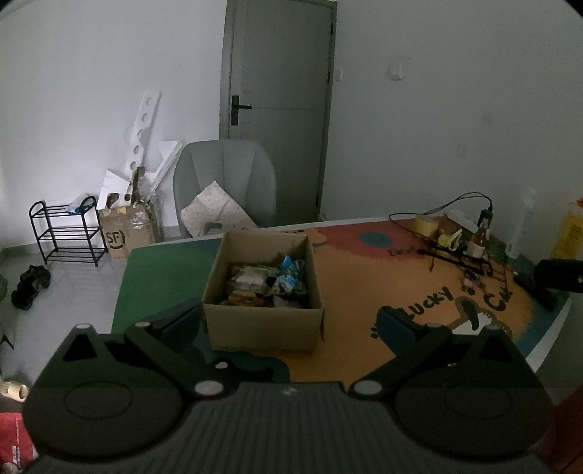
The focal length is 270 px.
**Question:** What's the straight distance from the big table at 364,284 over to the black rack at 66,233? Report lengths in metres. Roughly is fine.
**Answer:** Best guess: 2.34 m.

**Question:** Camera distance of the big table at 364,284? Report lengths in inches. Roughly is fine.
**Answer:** The depth is 21 in.

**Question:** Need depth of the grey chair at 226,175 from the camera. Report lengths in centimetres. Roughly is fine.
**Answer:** Depth: 121 cm.

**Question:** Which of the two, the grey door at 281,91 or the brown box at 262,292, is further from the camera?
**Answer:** The grey door lies farther out.

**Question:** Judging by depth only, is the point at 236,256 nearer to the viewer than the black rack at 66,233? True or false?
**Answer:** True

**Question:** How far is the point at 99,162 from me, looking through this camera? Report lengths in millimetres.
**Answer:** It's 1593 mm away.

